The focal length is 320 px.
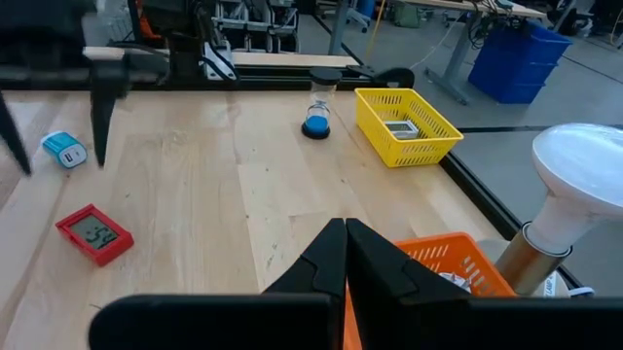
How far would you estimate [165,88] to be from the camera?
1.761 feet

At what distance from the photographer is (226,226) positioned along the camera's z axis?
338mm

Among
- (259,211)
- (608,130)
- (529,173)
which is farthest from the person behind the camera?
(529,173)

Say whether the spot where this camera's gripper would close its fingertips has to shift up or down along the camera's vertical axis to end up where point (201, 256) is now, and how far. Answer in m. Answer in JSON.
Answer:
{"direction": "down", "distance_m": 0.059}

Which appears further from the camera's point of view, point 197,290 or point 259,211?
point 259,211

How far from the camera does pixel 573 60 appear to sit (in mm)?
3950

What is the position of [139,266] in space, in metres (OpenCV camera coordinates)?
(-0.157, 0.083, 0.288)

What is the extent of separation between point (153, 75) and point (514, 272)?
376mm

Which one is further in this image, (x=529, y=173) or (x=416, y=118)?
(x=529, y=173)

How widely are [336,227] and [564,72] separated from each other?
16.026ft

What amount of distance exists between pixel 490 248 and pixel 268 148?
0.304m

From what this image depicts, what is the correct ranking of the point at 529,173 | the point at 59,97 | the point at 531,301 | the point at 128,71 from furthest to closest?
the point at 529,173 → the point at 59,97 → the point at 128,71 → the point at 531,301

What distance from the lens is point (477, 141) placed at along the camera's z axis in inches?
87.46

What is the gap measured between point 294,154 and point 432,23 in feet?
16.766

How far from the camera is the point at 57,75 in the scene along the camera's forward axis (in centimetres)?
25.3

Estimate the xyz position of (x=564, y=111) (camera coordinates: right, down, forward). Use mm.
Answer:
(2302, -591, 2836)

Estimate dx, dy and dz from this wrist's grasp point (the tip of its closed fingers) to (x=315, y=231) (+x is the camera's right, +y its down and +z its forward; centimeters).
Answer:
(-0.5, 4.3, 24.0)

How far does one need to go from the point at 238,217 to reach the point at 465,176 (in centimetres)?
31.4

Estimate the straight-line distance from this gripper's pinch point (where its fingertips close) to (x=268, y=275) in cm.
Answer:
21.2

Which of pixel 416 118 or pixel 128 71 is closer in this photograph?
pixel 128 71

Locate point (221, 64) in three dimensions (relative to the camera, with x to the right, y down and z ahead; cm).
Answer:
(-16.3, -20.3, 57.1)

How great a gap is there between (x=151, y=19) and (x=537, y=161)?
0.528 meters

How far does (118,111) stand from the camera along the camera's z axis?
18.60 inches

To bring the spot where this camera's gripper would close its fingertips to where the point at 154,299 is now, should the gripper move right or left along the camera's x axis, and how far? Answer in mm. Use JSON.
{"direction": "left", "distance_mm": 28}

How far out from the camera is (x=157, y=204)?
34.6 cm

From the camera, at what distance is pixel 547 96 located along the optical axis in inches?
120.51

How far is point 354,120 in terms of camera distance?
552mm
